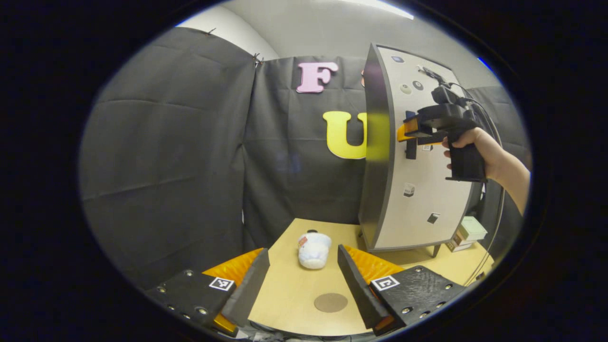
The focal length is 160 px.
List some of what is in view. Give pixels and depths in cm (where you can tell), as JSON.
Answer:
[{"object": "black vertical handle", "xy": [411, 151], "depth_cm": 33.3}, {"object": "wooden table", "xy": [284, 294]}, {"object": "round brown coaster", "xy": [330, 302]}]

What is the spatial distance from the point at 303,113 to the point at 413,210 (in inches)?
33.66

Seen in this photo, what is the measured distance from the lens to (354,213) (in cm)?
90.2

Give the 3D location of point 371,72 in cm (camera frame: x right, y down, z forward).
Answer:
(29.6, -49.2, 46.2)

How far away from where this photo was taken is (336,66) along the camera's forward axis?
84.7 centimetres

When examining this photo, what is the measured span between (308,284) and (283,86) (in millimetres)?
1282

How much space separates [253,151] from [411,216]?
965 mm

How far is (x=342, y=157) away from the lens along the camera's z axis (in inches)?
34.07

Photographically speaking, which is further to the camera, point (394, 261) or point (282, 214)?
point (282, 214)

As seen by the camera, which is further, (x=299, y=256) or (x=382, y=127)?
(x=299, y=256)

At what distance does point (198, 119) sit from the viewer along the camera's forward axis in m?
0.639

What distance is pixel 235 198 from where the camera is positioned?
2.958 ft

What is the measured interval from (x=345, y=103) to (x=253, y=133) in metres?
0.649

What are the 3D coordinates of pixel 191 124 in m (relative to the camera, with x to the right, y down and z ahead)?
(-0.587, -0.296, 0.606)

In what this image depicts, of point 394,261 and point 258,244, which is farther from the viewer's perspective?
point 258,244

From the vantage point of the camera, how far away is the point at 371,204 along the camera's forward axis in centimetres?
55.1

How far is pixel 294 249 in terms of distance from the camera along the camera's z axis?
63.1cm

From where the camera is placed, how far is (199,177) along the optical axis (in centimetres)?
68.2
